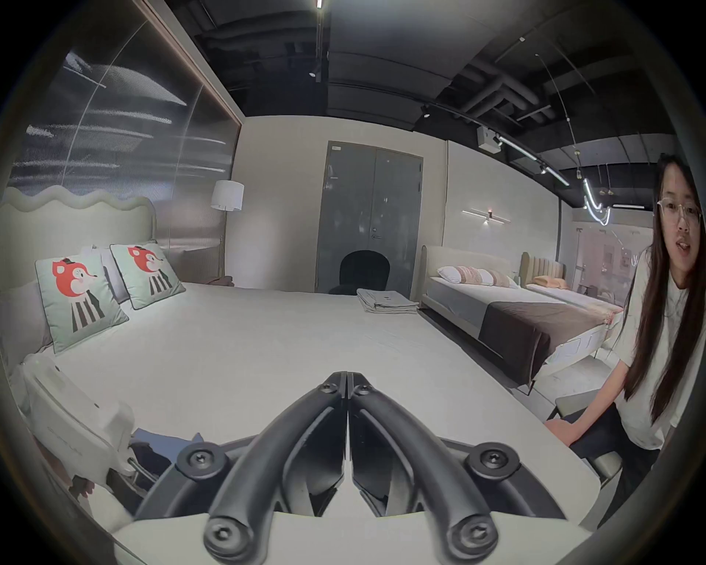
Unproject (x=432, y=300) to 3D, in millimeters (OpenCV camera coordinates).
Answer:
(1072, 231, 2695)

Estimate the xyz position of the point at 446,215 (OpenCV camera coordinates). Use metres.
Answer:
(1.467, -1.074, 2.960)

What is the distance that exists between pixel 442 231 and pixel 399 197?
0.865m

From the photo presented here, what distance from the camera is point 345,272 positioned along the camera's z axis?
2.061 m

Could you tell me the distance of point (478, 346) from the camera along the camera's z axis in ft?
5.629

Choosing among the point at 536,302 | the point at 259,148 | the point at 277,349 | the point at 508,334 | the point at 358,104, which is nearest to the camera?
the point at 277,349

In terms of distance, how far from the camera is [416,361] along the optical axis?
629 mm

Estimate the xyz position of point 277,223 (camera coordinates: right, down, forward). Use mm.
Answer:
(-1037, -829, 2693)

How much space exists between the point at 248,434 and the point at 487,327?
6.140ft

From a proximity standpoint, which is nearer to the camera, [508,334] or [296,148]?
[508,334]

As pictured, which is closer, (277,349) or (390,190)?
(277,349)

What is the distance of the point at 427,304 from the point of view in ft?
9.264

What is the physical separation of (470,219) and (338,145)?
2.365 meters

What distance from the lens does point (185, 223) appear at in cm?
165.5

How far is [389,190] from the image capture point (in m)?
2.802

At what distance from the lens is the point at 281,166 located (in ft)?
8.328

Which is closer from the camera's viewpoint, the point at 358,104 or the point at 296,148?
the point at 358,104

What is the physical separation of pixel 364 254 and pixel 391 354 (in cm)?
152.9

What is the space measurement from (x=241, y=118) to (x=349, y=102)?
1616 millimetres

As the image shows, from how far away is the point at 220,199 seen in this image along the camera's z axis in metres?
1.807

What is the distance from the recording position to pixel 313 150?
254.2 cm

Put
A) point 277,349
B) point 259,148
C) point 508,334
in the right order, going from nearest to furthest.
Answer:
1. point 277,349
2. point 508,334
3. point 259,148

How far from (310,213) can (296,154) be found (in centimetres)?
90.5
